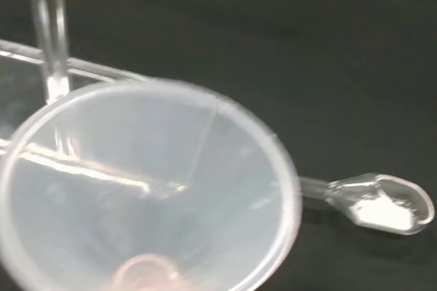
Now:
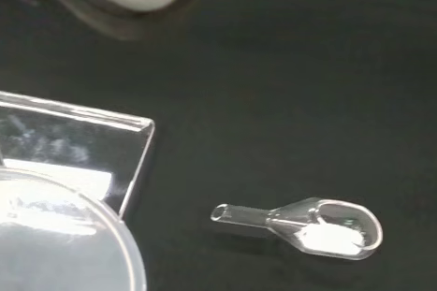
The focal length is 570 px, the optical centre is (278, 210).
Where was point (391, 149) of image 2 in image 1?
[434, 139]
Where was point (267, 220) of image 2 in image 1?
[327, 192]
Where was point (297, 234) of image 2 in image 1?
[352, 208]
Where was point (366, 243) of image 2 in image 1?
[417, 219]
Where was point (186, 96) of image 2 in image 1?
[243, 78]
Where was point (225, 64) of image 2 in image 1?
[277, 51]
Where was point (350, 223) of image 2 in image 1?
[402, 200]
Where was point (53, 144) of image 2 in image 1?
hidden
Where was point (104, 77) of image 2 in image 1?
[166, 54]
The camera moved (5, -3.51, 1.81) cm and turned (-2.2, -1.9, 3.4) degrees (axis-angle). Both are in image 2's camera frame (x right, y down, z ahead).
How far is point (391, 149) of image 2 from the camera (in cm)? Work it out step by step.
Same point in image 1: (434, 139)
Lens distortion: small
Without the rotation = (434, 139) rotated by (2.2, 1.9, -3.4) degrees = (450, 106)
Disparity in x = 450 - 391 = 59 px
Pixels from centre = 450 - 278 = 172 px
Depth = (focal length * move right - pixels from centre * move ahead) / disparity = (570 * 5 - 172 * 1.81) / 59 = (2850 - 311.32) / 59 = 2538.68 / 59 = 43.0 cm
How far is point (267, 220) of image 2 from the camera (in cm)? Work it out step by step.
Same point in image 1: (327, 192)
Lens distortion: small
Without the rotation = (327, 192) rotated by (2.2, 1.9, -3.4) degrees = (344, 167)
Disparity in x = 344 - 267 = 77 px
Pixels from centre = 344 - 278 = 66 px
Depth = (focal length * move right - pixels from centre * move ahead) / disparity = (570 * 5 - 66 * 1.81) / 77 = (2850 - 119.46) / 77 = 2730.54 / 77 = 35.5 cm
